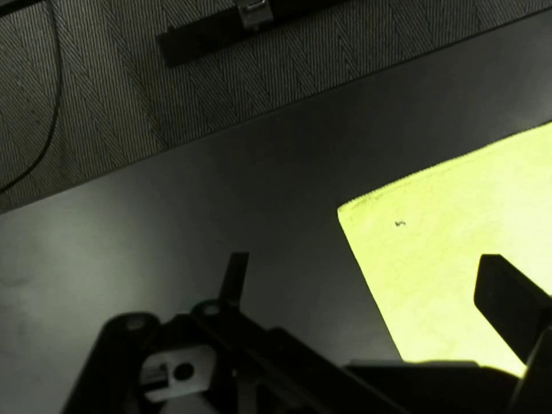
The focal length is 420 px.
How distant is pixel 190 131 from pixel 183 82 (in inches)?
4.89

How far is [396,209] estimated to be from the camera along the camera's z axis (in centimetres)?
35.5

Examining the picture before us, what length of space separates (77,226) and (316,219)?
202 millimetres

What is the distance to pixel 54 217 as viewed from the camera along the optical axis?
35.7cm

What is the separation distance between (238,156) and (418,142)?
0.484 feet

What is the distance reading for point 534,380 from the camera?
79 millimetres

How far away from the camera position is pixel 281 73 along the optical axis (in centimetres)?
107.4

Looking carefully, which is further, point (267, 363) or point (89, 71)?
point (89, 71)

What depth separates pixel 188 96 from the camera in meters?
1.089

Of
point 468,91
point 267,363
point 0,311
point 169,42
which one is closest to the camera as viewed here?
point 267,363

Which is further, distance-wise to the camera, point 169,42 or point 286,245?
point 169,42

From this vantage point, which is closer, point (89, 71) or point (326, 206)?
point (326, 206)

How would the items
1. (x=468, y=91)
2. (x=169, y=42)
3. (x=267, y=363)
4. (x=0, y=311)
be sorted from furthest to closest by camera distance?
(x=169, y=42) > (x=0, y=311) > (x=468, y=91) > (x=267, y=363)

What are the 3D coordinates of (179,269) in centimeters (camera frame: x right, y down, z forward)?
(-8.4, 5.5, 36.9)

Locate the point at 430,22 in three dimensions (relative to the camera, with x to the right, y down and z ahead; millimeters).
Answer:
(385, -458, 1043)

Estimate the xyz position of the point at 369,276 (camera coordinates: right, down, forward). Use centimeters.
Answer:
(8.3, 6.2, 37.1)

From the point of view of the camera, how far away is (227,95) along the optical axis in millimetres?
1087

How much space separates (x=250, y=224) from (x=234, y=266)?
8.63 inches

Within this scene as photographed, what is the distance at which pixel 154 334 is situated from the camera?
104 millimetres

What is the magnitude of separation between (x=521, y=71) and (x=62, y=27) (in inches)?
42.40

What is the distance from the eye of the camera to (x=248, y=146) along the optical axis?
342 millimetres

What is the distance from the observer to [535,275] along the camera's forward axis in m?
0.373

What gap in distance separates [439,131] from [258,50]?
0.809 metres
